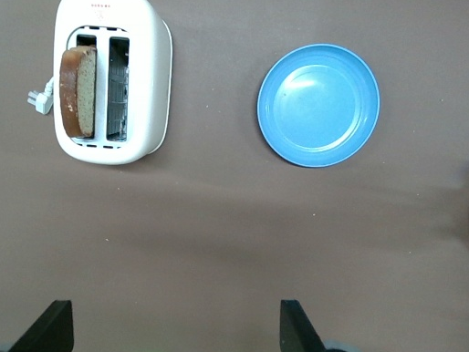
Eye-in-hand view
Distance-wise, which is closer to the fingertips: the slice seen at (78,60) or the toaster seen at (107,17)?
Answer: slice
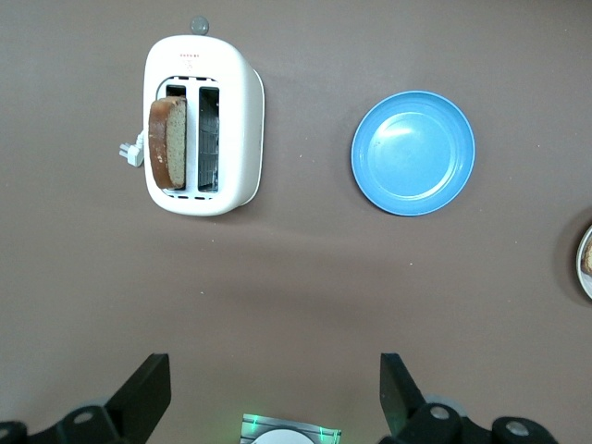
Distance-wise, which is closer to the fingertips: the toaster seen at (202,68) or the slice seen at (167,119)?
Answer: slice
